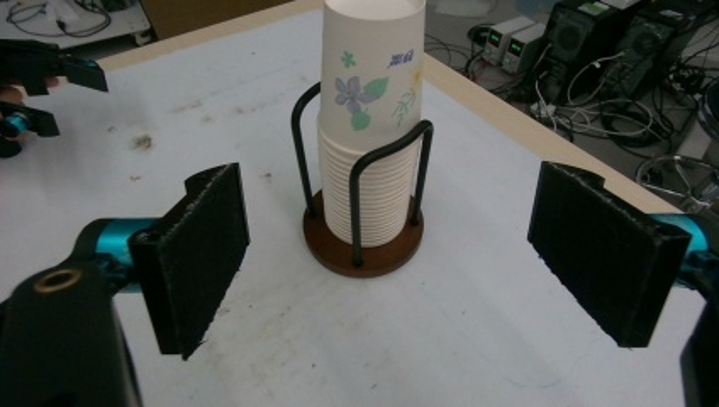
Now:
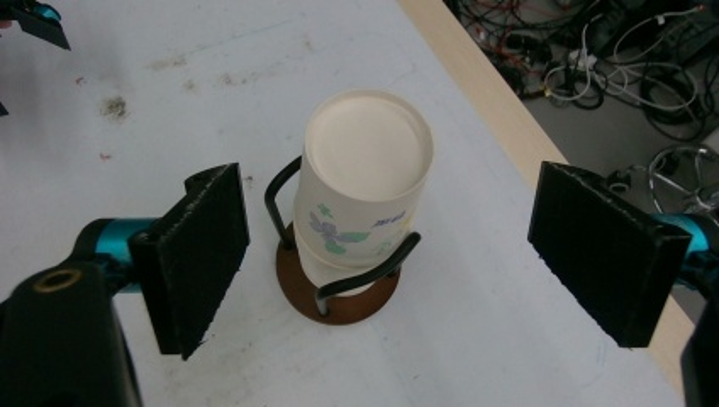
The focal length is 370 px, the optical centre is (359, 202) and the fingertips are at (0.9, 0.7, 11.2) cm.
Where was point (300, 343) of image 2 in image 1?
[340, 299]
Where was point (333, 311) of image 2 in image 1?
[366, 262]
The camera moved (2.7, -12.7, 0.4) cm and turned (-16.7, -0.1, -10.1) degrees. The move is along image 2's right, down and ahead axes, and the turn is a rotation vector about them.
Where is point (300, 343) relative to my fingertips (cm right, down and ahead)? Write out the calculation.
Same point in image 1: (340, 299)
Lens distortion: small
Without the rotation = (340, 299) rotated by (16.7, 0.1, 10.1) degrees = (334, 185)
Parallax in y = 185 - 343 = -158 px
Pixels from centre = 185 - 202 = -17 px
Depth = (focal length · move down - pixels from centre · move ahead) / parallax = (370 · (-12.7) - (-17) · 0.4) / (-158) = (-4699 - (-6.8)) / (-158) = -4692.2 / (-158) = 29.7 cm
Right of the camera = (x - centre x) · depth / focal length = (300 - 359) · 29.7 / 370 = -4.7 cm
Down from the camera = (y - centre y) · depth / focal length = (343 - 202) · 29.7 / 370 = 11.3 cm
From the fingertips = (right, down, depth) - fingertips = (-4.7, 11.3, 29.7) - (0.9, 0.7, 11.2) = (-5.6, 10.6, 18.5) cm
Between the fingers? no
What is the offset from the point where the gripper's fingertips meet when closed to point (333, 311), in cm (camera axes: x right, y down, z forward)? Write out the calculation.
Same point in image 1: (366, 262)
Lens distortion: small
Without the rotation = (366, 262) rotated by (16.7, 0.1, 10.1) degrees = (366, 154)
Parallax in y = 154 - 311 = -157 px
Pixels from centre = 154 - 202 = -48 px
Depth = (focal length · move down - pixels from centre · move ahead) / parallax = (370 · (-12.7) - (-48) · 0.4) / (-157) = (-4699 - (-19.2)) / (-157) = -4679.8 / (-157) = 29.8 cm
Right of the camera = (x - centre x) · depth / focal length = (333 - 359) · 29.8 / 370 = -2.1 cm
Down from the camera = (y - centre y) · depth / focal length = (311 - 202) · 29.8 / 370 = 8.8 cm
From the fingertips = (right, down, depth) - fingertips = (-2.1, 8.8, 29.8) - (0.9, 0.7, 11.2) = (-3.0, 8.1, 18.6) cm
Between the fingers? no
